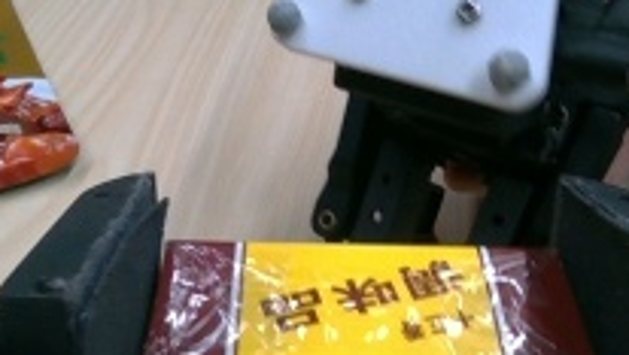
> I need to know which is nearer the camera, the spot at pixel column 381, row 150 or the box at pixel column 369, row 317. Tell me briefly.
The box at pixel column 369, row 317 is in front.
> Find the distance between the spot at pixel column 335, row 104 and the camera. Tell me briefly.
It's about 12.8 in away.
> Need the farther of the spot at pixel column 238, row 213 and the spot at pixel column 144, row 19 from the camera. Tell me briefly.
the spot at pixel column 144, row 19
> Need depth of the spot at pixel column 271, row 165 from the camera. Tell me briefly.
I'd say 11.4 in.
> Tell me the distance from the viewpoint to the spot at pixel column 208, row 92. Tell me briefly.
Its depth is about 12.8 in.
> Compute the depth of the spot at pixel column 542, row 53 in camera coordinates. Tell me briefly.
Close to 5.0 in.
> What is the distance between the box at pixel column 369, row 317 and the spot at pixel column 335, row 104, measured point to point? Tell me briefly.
About 9.9 in.
